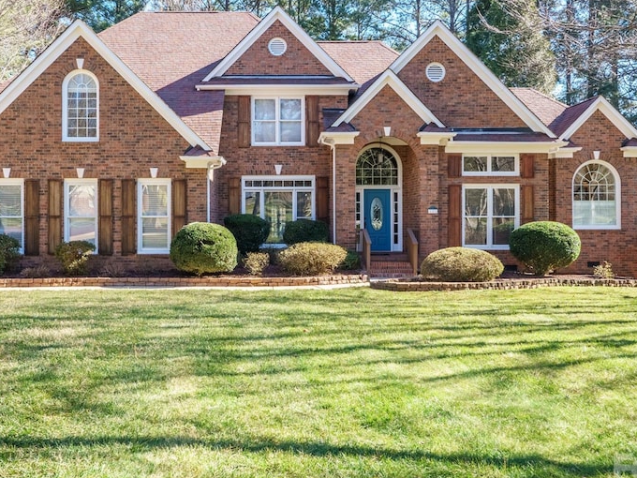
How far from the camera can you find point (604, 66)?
14839 millimetres

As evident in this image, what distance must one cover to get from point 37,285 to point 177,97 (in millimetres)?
7307

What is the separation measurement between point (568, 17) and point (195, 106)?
10.2 metres

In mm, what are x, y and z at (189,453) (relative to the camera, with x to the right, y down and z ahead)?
(-842, 1391, 3548)

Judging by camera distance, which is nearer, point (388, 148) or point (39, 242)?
point (39, 242)

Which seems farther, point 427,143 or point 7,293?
point 427,143

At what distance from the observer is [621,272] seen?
683 inches

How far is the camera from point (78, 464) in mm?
3330

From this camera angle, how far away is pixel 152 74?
58.8 ft

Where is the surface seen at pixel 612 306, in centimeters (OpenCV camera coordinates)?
(506, 115, 975)

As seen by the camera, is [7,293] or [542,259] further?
[542,259]

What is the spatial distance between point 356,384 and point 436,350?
5.51 ft

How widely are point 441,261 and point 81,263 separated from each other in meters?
8.99

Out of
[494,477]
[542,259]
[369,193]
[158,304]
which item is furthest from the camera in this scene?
[369,193]

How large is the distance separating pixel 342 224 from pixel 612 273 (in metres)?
7.73

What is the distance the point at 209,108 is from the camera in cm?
1624

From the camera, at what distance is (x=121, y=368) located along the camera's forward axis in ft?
17.6

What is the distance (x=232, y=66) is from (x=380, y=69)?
543 centimetres

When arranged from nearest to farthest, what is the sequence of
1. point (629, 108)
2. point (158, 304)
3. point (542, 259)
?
point (158, 304), point (542, 259), point (629, 108)

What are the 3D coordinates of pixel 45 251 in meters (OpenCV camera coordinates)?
(-7.53, 0.35, 14.63)

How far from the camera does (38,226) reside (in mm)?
14671

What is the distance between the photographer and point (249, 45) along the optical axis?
56.4 ft

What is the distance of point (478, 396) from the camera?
4798 mm
